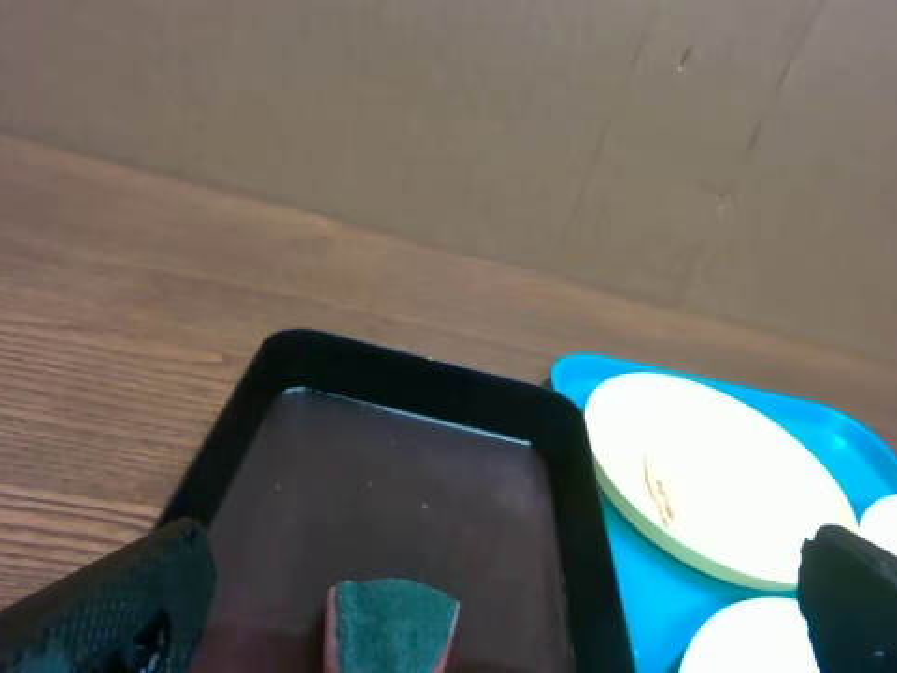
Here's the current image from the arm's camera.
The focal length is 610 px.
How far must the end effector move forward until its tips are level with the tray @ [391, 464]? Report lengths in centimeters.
Approx. 19.7 centimeters
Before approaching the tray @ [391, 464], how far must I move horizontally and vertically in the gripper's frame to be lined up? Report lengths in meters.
Left 0.064 meters, then down 0.137 meters
